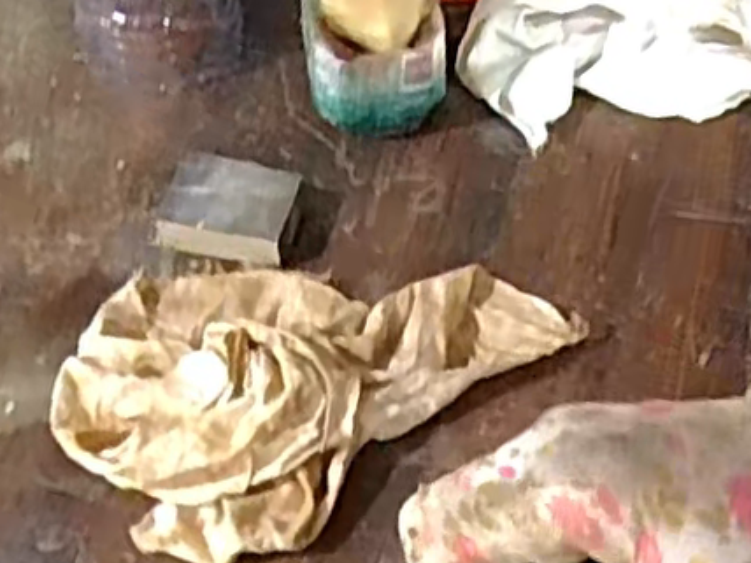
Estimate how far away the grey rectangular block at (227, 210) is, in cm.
60.4
